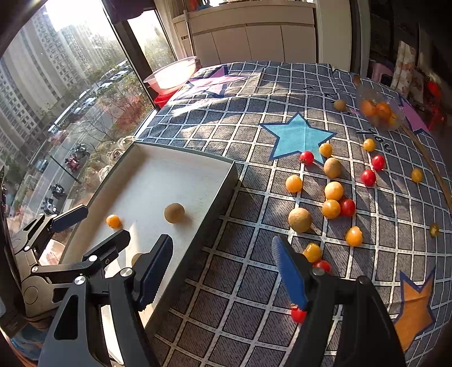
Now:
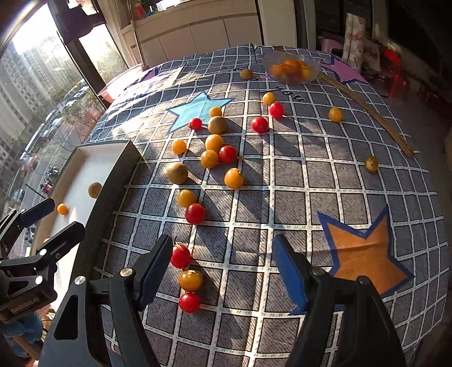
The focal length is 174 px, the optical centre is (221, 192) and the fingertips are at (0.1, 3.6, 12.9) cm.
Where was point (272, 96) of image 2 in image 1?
[372, 143]
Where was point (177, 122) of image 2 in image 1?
[279, 146]
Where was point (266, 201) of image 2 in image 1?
[372, 260]
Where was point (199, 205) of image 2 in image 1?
[326, 262]
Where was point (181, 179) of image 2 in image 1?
[305, 228]
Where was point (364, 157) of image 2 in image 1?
[430, 222]
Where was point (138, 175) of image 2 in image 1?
[238, 206]
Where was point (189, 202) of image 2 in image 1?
[317, 258]
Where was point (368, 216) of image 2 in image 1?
[424, 275]
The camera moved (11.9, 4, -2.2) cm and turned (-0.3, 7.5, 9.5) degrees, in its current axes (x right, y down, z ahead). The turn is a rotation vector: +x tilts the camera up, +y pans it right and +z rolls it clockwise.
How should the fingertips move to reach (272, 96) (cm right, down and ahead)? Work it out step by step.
Match in image 1: (372, 143)
Lens distortion: too large to triangulate
Depth by eye ≈ 24.1 cm
Right of the camera ≈ 8.2 cm
Down from the camera ≈ -15.6 cm
From the fingertips = (right, down, depth) − fingertips = (8.2, -15.6, 24.1) − (0.1, 3.6, 12.9) = (8.1, -19.2, 11.2) cm
Between the fingers? no
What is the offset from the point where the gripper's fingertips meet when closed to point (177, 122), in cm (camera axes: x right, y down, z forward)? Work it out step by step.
Match in image 1: (279, 146)
Lens distortion: too large to triangulate
Depth by eye ≈ 27.8 cm
Right of the camera ≈ -7.7 cm
Down from the camera ≈ -12.3 cm
From the fingertips = (right, down, depth) − fingertips = (-7.7, -12.3, 27.8) − (0.1, 3.6, 12.9) = (-7.8, -15.9, 14.9) cm
Between the fingers? no
